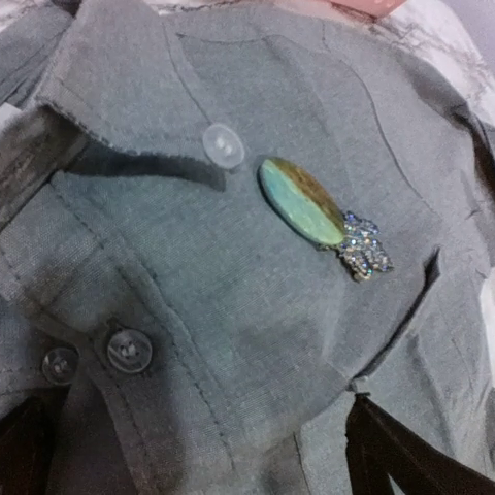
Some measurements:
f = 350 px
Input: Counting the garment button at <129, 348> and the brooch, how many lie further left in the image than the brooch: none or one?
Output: One.
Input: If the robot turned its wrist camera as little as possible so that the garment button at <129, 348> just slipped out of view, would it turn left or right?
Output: Right.
